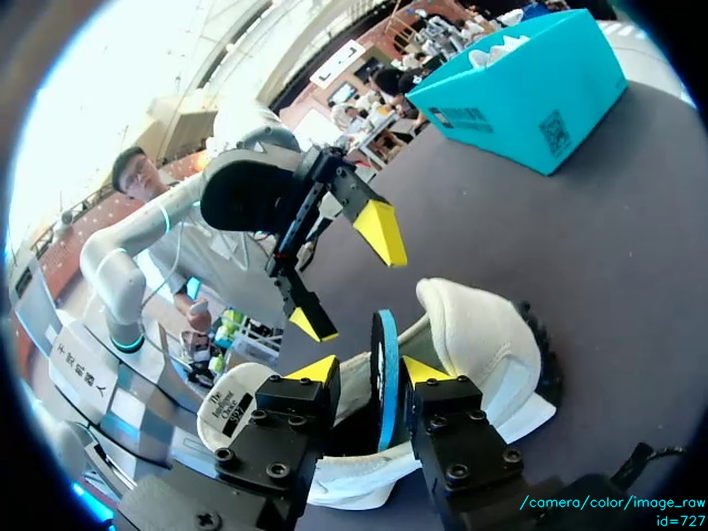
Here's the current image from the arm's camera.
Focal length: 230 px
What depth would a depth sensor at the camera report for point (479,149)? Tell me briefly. About 336 mm from the camera.
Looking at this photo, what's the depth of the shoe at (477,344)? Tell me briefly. 81 mm from the camera.
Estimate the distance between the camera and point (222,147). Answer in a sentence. It's about 210 mm away.
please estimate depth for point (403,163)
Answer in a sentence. The depth is 604 mm.
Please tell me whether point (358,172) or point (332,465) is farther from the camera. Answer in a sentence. That would be point (358,172).
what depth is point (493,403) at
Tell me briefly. Maybe 84 mm.
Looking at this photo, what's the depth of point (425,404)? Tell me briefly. Somewhere near 69 mm.
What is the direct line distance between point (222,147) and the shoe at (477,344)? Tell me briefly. Just about 310 mm.
